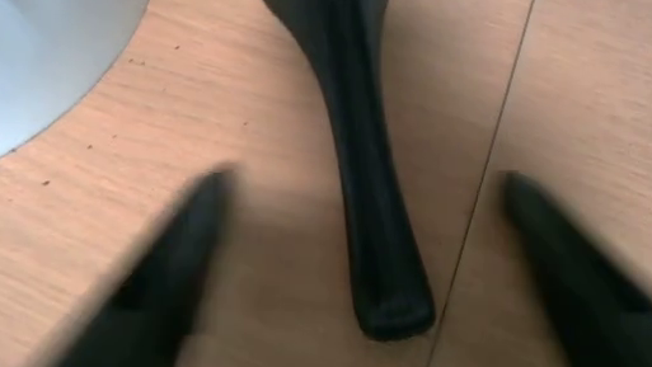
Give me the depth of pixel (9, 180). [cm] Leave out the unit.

14.2

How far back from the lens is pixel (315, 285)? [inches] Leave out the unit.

5.0

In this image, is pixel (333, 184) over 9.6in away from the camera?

No

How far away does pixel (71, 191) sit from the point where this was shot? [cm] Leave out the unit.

14.0

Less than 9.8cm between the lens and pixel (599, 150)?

No

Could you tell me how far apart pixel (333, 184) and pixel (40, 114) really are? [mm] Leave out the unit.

102

